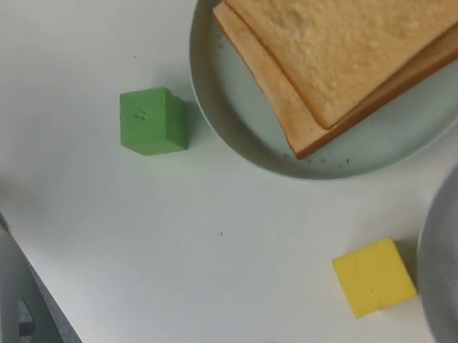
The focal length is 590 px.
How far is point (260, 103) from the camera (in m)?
0.394
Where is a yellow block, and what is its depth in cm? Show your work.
Location: (370, 269)
Endpoints: (344, 291), (403, 265)
Size in pixels = sqrt((403 - 344)**2 + (291 - 265)**2) = 64 px
Physical size ~ 3.4 cm
Depth = focal length * physical size / size in pixels = 590 * 3.4 / 64 = 31.3 cm
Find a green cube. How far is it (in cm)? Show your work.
Location: (154, 125)
Endpoints: (120, 123), (186, 119)
Size in pixels = sqrt((186 - 120)**2 + (123 - 119)**2) = 66 px
Physical size ~ 4.5 cm
Depth = focal length * physical size / size in pixels = 590 * 4.5 / 66 = 40.2 cm
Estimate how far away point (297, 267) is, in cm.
38.0
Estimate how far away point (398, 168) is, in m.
0.360
